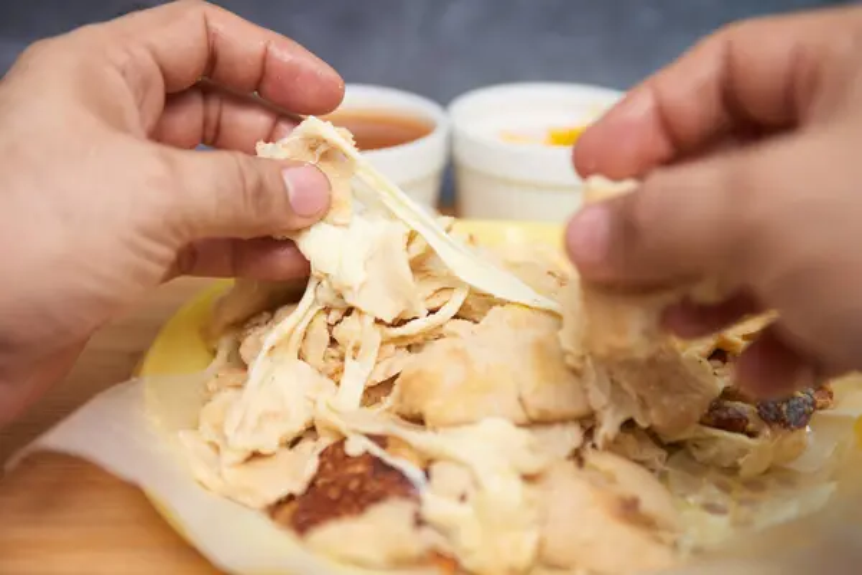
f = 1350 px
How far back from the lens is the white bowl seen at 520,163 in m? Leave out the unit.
0.526

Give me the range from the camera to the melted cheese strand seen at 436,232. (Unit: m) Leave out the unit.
0.386

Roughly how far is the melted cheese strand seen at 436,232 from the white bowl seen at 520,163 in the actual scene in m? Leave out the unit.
0.148

